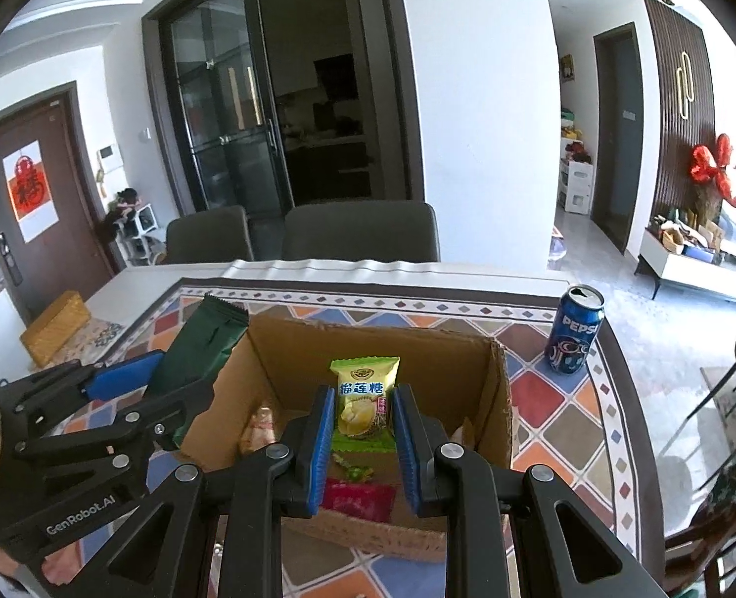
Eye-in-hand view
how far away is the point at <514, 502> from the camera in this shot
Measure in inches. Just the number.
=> 2.4
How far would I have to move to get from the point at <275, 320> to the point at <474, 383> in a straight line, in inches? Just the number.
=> 7.0
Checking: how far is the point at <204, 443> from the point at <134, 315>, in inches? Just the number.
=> 23.8
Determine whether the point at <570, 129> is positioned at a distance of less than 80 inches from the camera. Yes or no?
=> No
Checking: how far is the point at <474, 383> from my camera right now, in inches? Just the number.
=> 9.3
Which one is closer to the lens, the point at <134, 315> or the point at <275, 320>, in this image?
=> point at <275, 320>
